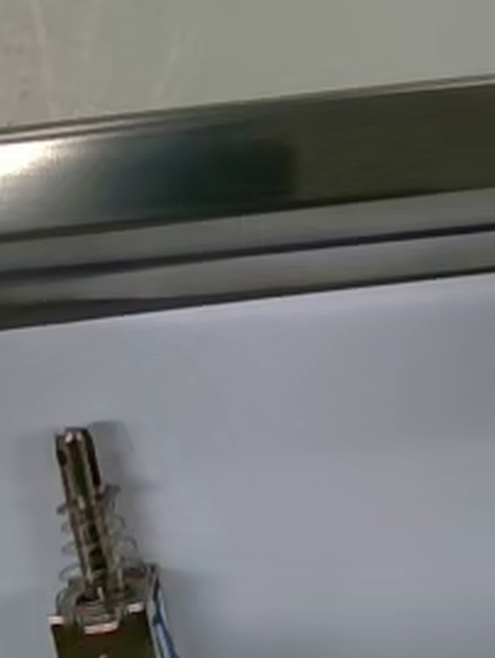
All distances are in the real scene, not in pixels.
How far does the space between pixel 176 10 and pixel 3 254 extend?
0.05 m

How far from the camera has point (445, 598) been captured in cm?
14.3

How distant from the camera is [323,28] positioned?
0.13 meters

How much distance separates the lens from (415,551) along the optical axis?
14.2cm

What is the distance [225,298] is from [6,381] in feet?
0.11

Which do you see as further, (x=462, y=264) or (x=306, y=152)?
(x=462, y=264)

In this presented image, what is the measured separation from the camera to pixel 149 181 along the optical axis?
0.10 m

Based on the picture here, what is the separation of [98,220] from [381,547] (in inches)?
2.70

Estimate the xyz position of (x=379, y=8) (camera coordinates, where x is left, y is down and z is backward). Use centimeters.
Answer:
(-1.8, -4.4, -13.3)

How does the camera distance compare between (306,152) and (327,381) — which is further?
(327,381)

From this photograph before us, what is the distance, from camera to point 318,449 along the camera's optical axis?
139 mm

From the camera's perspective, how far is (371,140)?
103 millimetres

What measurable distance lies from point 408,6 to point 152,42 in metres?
0.04

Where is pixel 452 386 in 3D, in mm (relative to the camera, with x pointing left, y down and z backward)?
(-29, 8, -139)

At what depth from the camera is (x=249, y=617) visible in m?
0.14

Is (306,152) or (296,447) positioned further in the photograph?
(296,447)

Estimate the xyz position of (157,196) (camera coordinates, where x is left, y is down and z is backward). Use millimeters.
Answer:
(10, -14, -102)

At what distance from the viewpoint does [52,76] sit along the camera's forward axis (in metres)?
0.13

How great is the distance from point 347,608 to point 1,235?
77mm

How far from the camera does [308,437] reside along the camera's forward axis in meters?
0.14
